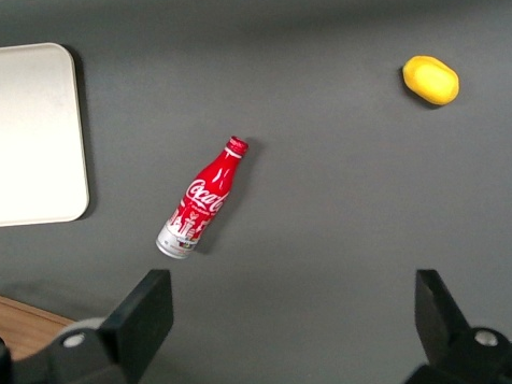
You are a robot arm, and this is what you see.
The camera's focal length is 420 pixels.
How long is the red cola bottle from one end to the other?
7.6 in
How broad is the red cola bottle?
2.1 in
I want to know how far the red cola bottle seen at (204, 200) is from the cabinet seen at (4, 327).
13.4 in
